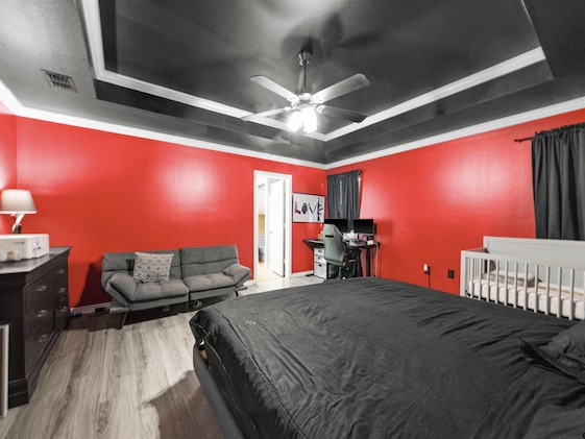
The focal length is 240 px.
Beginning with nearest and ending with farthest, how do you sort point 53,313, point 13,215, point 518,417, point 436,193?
point 518,417 → point 53,313 → point 13,215 → point 436,193

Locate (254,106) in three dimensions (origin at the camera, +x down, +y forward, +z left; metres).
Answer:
(-1.49, 3.14, 0.51)

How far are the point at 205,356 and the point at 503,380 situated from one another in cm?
154

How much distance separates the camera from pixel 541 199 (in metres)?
2.81

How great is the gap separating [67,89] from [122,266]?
82.0 inches

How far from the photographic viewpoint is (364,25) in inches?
73.9

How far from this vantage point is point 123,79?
242 cm

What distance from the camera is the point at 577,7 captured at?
4.99 feet

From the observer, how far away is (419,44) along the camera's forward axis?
2093 millimetres

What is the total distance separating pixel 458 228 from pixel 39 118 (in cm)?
565

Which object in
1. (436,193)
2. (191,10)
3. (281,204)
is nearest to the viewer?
(191,10)

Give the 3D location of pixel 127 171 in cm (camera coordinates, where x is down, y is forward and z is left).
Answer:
(-68, 330, 235)

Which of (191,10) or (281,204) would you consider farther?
(281,204)

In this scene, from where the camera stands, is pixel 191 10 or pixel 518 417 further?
pixel 191 10

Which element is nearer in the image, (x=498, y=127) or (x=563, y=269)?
(x=563, y=269)

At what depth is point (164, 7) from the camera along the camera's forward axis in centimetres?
166

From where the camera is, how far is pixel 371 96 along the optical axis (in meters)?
2.97

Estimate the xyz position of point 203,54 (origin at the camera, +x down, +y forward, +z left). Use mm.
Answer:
(-1504, 2146, 817)

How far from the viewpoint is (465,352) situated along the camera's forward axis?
111 centimetres

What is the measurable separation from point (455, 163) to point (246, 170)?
3.33 meters

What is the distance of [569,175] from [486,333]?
8.43 feet

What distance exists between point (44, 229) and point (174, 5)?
117 inches

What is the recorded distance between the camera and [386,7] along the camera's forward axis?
171 centimetres
